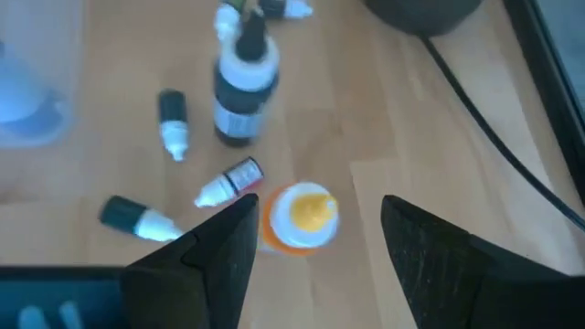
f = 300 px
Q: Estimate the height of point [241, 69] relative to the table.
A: 93 millimeters
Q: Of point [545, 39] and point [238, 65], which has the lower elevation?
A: point [545, 39]
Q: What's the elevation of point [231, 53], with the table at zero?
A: 94 millimeters
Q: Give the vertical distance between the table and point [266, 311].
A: 0 millimeters
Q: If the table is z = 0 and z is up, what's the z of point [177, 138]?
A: 15 millimeters
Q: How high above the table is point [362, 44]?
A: 0 millimeters
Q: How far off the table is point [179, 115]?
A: 16 millimeters
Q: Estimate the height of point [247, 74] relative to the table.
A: 91 millimeters
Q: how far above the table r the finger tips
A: 108 millimeters
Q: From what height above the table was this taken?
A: 213 millimeters
